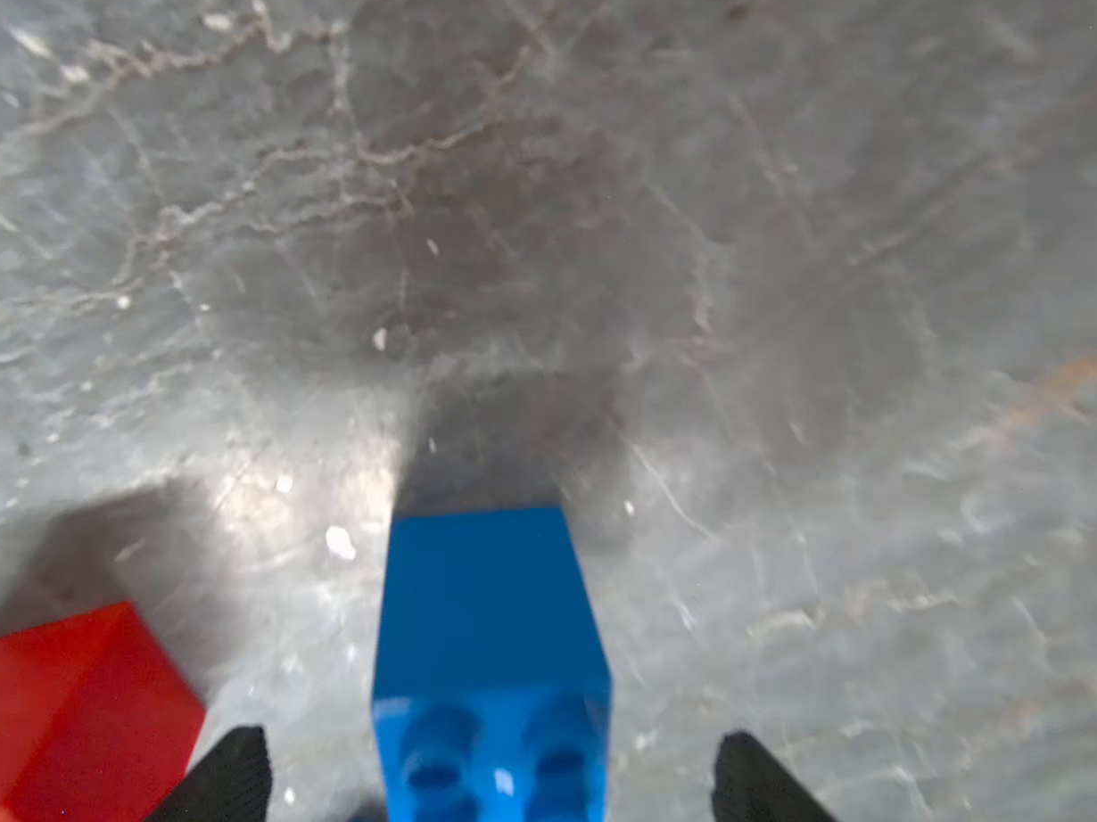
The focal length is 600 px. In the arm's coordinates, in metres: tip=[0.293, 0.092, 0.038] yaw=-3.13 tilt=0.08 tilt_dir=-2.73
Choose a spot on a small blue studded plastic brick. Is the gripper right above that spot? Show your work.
Small blue studded plastic brick: at (491, 695)
Where the gripper would land: (503, 758)
Gap right in the image ~ -0.002 m
Gap up in the image ~ 0.022 m
Image right, in the arm's axes = (cos(yaw), sin(yaw)) = (cos(-3.13), sin(-3.13)) = (-1.000, -0.012)
Image up, in the arm's axes = (-sin(yaw), cos(yaw)) = (0.012, -1.000)
Move = gap right * image right + gap up * image up = -0.002 * (-1.000, -0.012) + 0.022 * (0.012, -1.000) = (0.002, -0.022) m
New position = tip + move = (0.293, 0.092) + (0.002, -0.022) = (0.295, 0.070) m
Length of the move = sqrt(0.002**2 + (-0.022)**2) = 0.022 m
Lined up (within 0.02 m)? 0.022 >= 0.02, so no
